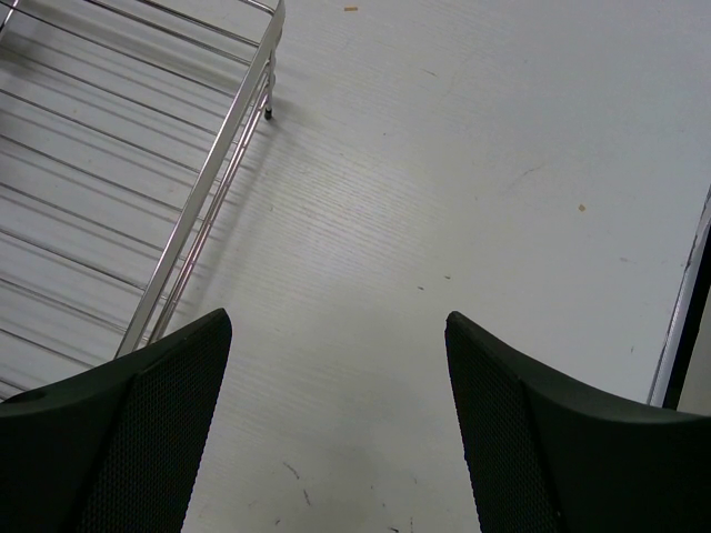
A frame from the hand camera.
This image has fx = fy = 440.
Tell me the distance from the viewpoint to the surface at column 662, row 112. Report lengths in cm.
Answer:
35.3
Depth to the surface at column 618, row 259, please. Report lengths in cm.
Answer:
33.9
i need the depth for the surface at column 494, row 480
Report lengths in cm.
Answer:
9.6
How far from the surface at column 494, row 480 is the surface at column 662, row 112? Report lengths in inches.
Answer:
15.1
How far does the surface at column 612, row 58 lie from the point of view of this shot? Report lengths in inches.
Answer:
14.0
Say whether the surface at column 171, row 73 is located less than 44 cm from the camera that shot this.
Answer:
Yes
